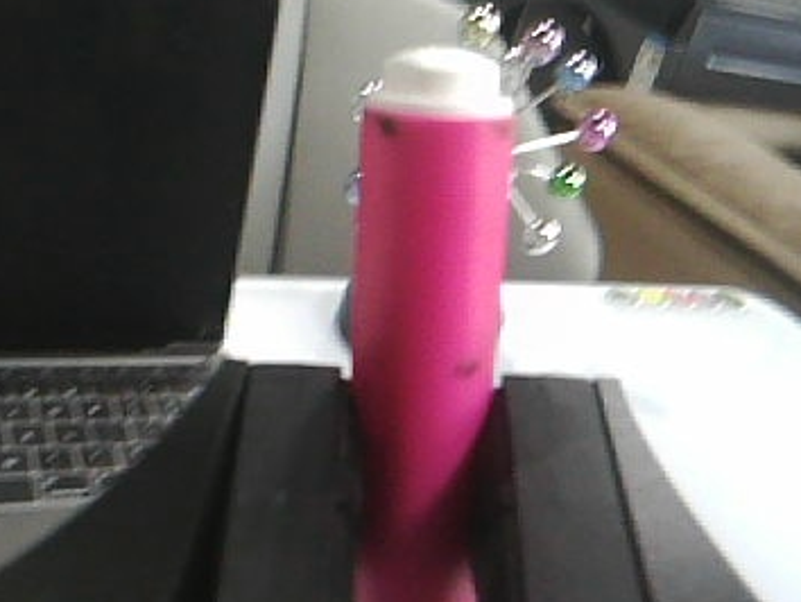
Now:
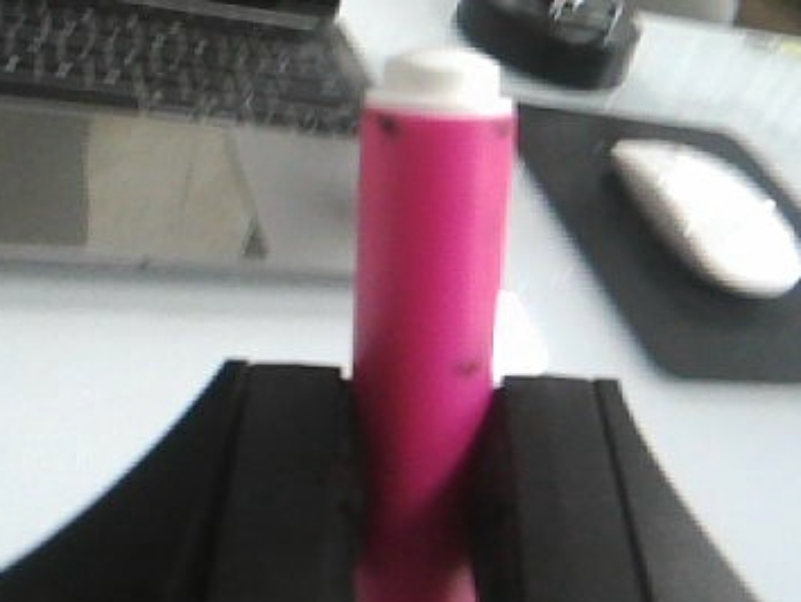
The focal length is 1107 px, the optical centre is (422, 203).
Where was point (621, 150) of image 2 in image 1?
hidden
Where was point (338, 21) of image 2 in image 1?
[225, 350]
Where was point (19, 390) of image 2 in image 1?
out of view
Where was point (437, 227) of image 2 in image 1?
moved
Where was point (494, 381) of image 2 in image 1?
on the gripper
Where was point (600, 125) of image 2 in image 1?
hidden
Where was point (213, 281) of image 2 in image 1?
out of view
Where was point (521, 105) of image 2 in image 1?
hidden
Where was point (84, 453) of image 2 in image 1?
out of view
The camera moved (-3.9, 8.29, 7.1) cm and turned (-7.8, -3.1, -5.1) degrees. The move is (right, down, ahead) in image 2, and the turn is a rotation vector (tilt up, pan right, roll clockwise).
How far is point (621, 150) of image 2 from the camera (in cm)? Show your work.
In image 1: hidden, so can't triangulate
Estimated depth ≈ 53.6 cm
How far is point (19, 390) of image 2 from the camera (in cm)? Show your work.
In image 1: out of view, so can't triangulate
Estimated depth ≈ 31.8 cm
